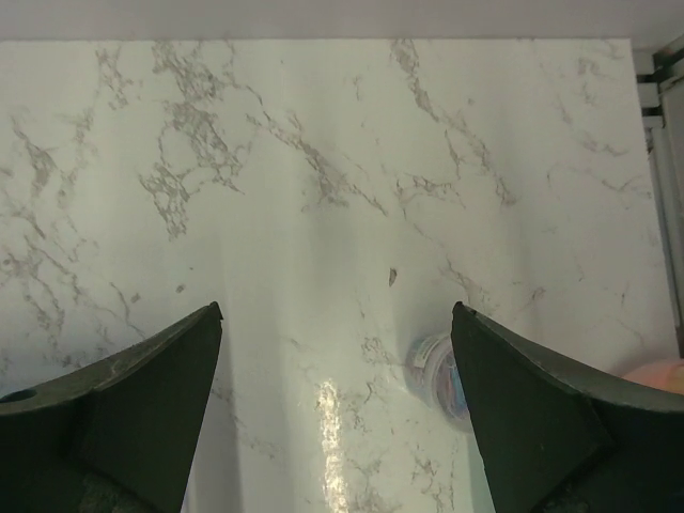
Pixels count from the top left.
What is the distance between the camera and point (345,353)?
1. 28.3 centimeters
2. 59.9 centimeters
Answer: 1
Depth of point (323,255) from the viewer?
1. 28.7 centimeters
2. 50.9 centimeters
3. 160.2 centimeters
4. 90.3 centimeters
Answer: 1
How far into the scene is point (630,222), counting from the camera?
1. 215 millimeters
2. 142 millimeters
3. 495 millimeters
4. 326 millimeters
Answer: 4
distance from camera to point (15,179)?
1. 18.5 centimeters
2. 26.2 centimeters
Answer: 2
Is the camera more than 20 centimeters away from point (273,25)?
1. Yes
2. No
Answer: 1
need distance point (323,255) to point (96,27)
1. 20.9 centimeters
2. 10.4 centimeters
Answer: 1
